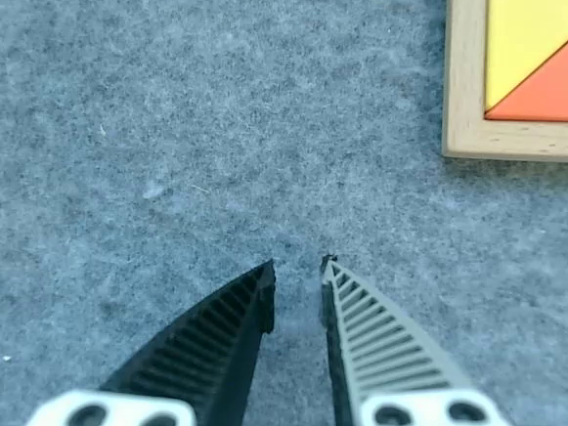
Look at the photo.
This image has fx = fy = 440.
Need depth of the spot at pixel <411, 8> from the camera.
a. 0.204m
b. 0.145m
b
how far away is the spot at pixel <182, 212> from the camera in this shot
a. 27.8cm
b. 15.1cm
b
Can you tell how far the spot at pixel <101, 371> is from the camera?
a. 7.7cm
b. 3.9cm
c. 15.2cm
c
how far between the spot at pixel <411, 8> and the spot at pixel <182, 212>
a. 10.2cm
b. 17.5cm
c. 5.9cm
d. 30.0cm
a
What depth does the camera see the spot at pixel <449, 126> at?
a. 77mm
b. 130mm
b
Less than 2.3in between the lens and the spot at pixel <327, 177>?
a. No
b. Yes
a
